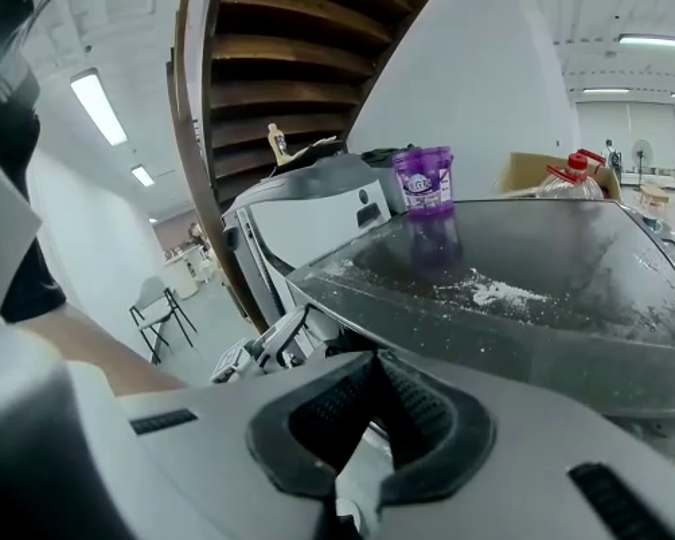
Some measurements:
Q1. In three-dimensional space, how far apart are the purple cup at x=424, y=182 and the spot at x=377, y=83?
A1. approximately 57.6 inches

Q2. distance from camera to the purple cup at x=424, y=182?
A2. approximately 17.8 inches

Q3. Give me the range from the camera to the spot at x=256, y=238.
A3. approximately 28.7 inches

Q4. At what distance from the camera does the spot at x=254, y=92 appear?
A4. approximately 37.7 inches

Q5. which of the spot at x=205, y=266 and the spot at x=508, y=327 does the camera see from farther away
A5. the spot at x=205, y=266

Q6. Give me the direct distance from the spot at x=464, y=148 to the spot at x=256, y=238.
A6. approximately 52.9 inches

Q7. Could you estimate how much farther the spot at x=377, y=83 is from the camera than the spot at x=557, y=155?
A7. approximately 22.8 inches

